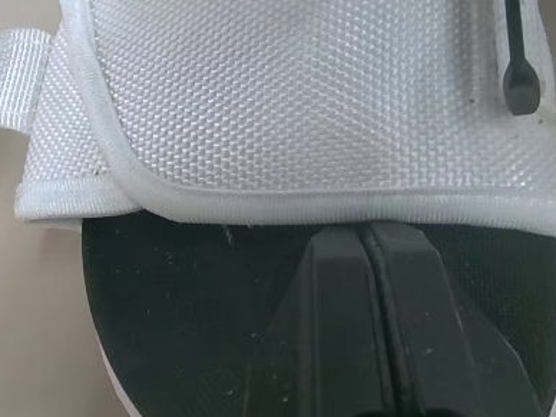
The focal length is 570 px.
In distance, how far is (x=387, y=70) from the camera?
0.094 metres

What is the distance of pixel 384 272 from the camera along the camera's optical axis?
0.221 ft

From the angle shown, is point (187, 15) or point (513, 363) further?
point (187, 15)

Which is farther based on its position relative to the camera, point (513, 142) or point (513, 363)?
point (513, 142)

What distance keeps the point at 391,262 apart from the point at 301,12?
55 mm

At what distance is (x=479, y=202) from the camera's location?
0.285 feet

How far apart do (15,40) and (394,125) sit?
100 mm

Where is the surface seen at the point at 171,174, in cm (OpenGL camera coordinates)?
(-1.9, 0.6, -10.0)

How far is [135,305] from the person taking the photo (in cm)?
10.1

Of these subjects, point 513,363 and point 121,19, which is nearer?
point 513,363

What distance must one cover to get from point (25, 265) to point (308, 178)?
0.085 meters

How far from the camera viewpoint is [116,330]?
0.327ft

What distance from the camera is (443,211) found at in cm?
8.7

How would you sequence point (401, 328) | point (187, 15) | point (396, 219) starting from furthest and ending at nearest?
1. point (187, 15)
2. point (396, 219)
3. point (401, 328)

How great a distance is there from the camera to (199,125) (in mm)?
102

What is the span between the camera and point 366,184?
0.090 metres

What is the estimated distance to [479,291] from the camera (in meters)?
0.088

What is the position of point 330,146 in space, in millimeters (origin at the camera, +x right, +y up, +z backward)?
(9, 10, -93)

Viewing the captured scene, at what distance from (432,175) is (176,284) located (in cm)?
4.8

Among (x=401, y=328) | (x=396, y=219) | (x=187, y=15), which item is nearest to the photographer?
(x=401, y=328)

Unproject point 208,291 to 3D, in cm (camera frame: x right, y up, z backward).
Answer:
(-1.2, -1.5, -9.9)

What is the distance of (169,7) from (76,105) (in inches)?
1.10

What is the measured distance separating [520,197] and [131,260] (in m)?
0.069
